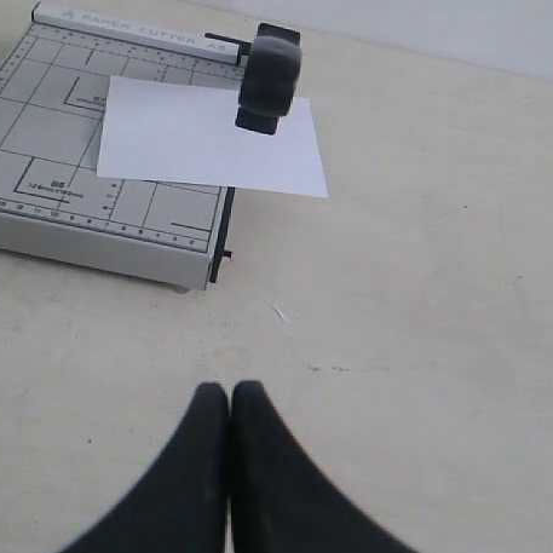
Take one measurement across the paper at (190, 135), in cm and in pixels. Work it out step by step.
True size ≈ 14.9 cm
Edges: (104, 126), (318, 150)
Size in pixels = sqrt((318 - 104)^2 + (150 - 126)^2) = 215 px
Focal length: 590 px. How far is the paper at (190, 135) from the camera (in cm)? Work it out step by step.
Depth = focal length * true size / size in pixels = 590 * 14.9 / 215 = 40.9 cm
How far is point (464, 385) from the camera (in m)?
0.356
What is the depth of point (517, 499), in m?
0.315
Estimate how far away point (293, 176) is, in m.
0.400
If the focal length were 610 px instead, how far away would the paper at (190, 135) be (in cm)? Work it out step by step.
Depth = focal length * true size / size in pixels = 610 * 14.9 / 215 = 42.3 cm
